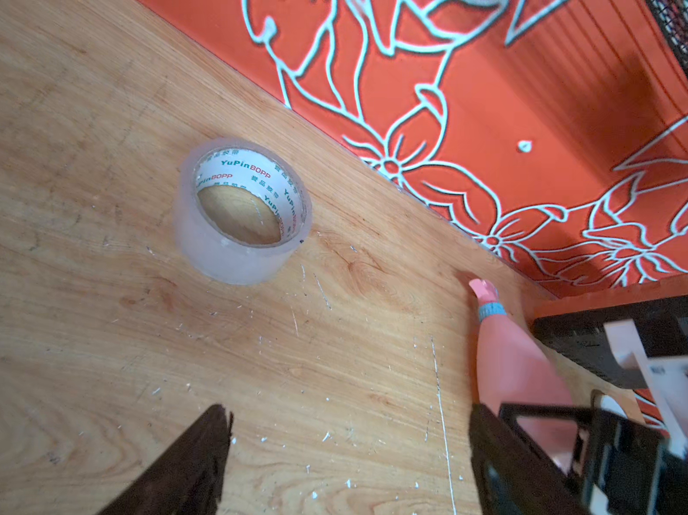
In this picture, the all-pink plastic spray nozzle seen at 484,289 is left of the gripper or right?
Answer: My answer: right.
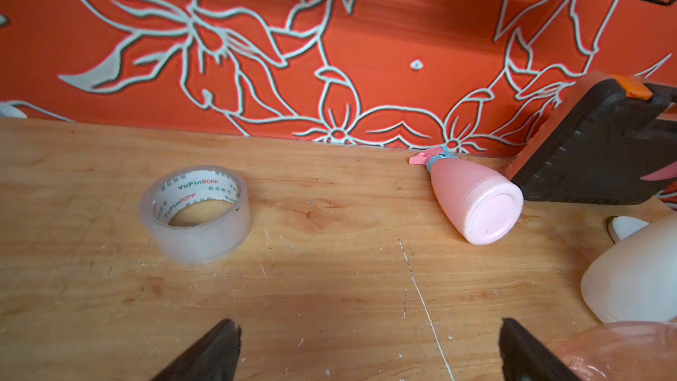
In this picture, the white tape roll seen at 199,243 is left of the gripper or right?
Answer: My answer: left.
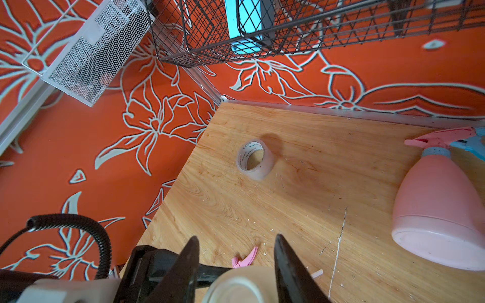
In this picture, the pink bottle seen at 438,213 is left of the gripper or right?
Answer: My answer: right.
